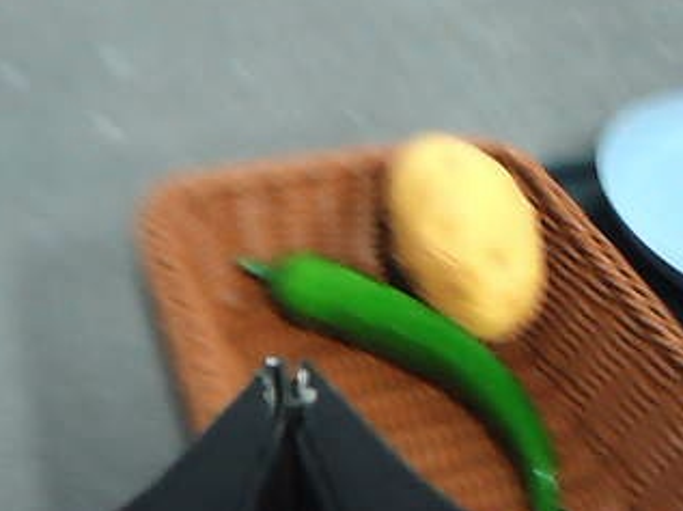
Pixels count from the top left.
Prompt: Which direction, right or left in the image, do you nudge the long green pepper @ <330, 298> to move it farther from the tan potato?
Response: left

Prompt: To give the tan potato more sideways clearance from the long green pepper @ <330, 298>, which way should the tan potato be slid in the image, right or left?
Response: right

